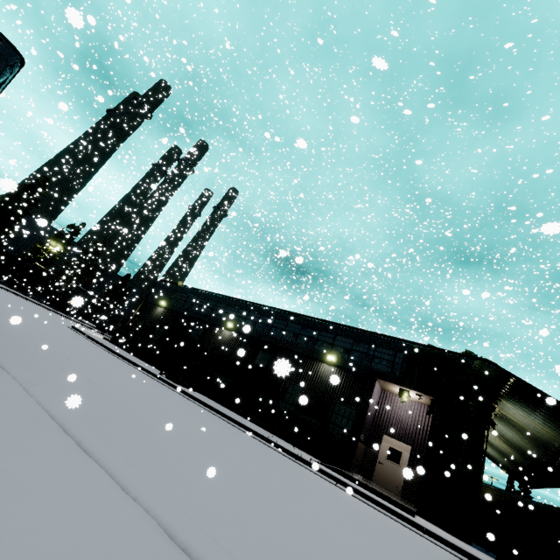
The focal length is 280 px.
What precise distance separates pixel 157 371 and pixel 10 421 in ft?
68.6

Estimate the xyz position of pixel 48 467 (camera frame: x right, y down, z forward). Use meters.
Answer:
(-1.81, 1.47, 2.19)

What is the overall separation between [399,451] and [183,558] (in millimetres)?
17414

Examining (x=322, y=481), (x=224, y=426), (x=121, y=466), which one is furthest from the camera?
(x=224, y=426)

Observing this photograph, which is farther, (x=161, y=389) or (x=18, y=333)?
(x=161, y=389)

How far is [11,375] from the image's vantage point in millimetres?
3844

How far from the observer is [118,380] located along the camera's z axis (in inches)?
401

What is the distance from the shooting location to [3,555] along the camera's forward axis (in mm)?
1334

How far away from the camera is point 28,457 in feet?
7.27

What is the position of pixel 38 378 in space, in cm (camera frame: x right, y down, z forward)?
(-475, 194, 552)

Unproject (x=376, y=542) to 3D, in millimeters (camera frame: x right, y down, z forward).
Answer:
(2089, 5663, 6051)

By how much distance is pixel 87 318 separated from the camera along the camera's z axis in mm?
50344

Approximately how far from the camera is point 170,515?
7.52ft

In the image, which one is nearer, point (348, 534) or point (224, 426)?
point (348, 534)

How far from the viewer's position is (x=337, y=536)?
508 centimetres

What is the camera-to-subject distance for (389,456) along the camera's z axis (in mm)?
15773

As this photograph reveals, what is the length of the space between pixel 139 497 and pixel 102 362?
41.6ft

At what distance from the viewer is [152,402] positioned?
9242 millimetres

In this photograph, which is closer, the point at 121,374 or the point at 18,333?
the point at 18,333

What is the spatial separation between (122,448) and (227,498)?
1733mm

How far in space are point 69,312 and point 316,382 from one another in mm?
53592

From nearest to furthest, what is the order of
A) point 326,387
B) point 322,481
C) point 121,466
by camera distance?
point 121,466 < point 322,481 < point 326,387

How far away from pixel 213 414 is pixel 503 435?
21.5 m
